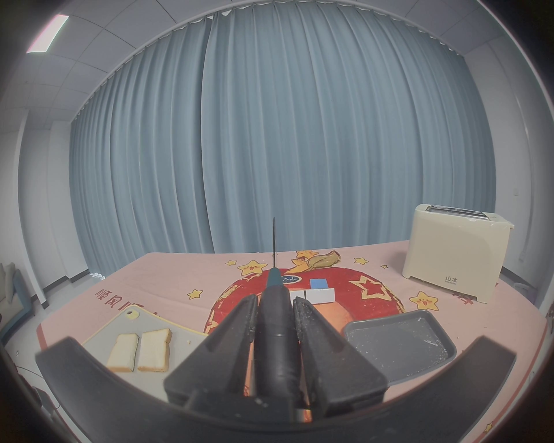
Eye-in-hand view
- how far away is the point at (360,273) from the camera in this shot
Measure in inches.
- Depth: 12.8 inches.
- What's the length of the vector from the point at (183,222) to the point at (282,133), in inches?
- About 37.9 inches apart.
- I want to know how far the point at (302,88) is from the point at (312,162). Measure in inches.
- Close to 20.3 inches.
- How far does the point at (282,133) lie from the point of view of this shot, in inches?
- It's 34.3 inches away.
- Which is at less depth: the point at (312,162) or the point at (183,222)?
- The point at (312,162) is closer to the camera.
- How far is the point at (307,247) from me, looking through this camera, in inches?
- Roughly 40.3 inches.
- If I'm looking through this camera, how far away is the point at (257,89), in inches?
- The depth is 30.8 inches.
